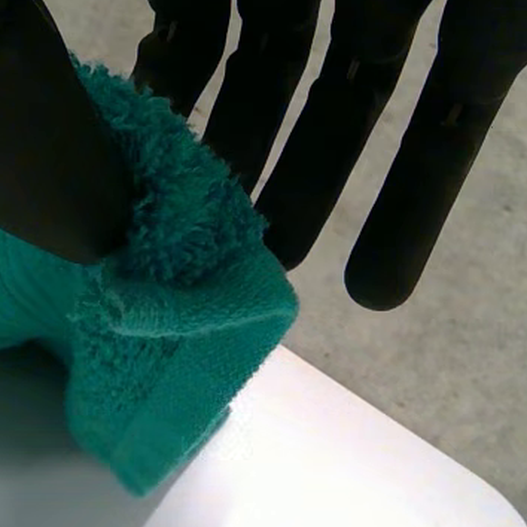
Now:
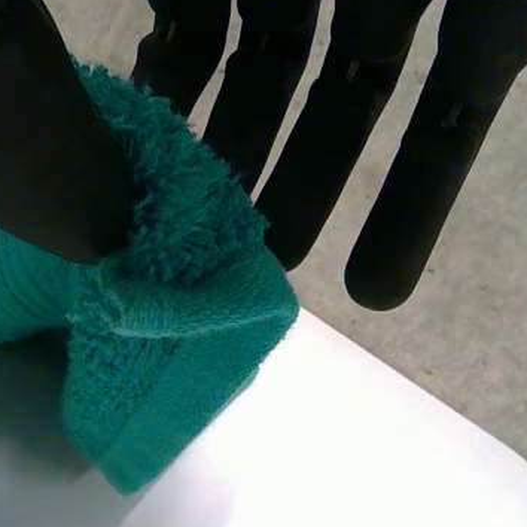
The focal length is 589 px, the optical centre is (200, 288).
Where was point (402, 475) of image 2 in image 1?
[372, 515]
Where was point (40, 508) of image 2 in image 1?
out of view
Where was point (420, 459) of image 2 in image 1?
[391, 496]
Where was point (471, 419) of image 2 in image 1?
[444, 450]
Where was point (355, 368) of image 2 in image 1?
[327, 403]
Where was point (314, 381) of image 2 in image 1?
[286, 420]
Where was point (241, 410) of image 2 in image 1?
[211, 454]
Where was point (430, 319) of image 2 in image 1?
[402, 352]
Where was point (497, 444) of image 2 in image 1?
[470, 475]
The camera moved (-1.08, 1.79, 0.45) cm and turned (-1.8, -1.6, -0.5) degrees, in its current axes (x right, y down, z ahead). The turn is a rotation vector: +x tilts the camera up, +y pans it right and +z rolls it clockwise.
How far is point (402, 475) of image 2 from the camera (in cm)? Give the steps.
Same point in image 1: (372, 515)
Lens distortion: small
Corrected for the turn = (372, 515) rotated by (1.8, 1.6, 0.5) degrees = (386, 497)
Parallax in y = 497 - 475 = 22 px
Pixels from centre = 497 - 288 = 209 px
Depth = (focal length * move down - pixels from centre * move ahead) / parallax = (589 * 1.79 - 209 * 0.45) / 22 = (1054.31 - 94.05) / 22 = 960.26 / 22 = 43.6 cm
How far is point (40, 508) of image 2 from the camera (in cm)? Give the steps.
Same point in image 1: out of view, so can't triangulate
Depth by eye: about 24.6 cm
